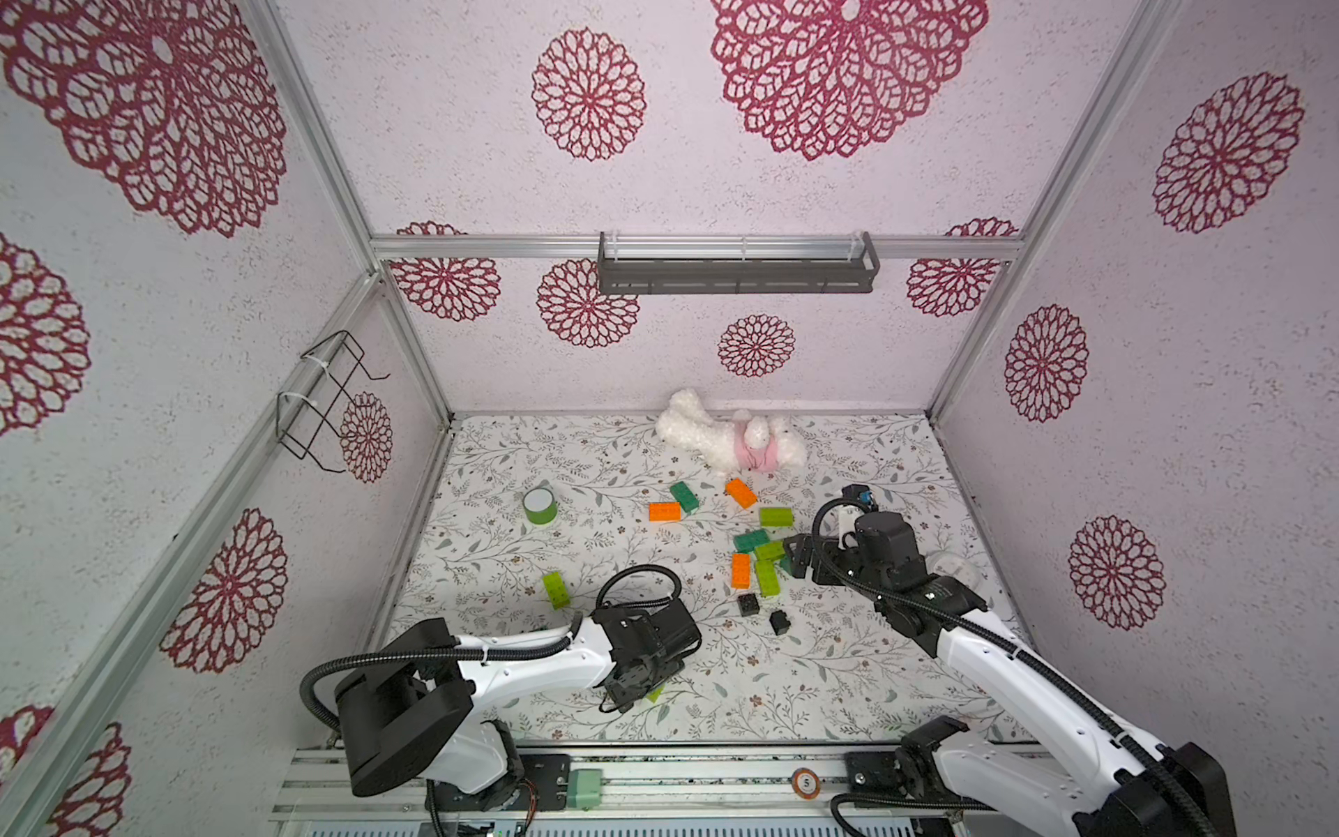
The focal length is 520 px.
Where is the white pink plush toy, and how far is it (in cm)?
(740, 442), 104.7 cm
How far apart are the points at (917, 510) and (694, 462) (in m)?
0.472
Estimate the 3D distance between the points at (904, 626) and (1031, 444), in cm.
60.2
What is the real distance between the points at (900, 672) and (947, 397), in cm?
66.9
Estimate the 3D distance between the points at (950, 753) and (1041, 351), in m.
0.722
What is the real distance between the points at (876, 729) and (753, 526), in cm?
40.2
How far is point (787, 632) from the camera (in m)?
0.901
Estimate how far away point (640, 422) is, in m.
1.227
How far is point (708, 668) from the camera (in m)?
0.866
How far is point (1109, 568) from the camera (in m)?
0.804
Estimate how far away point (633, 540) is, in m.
1.024
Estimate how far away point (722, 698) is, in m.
0.834
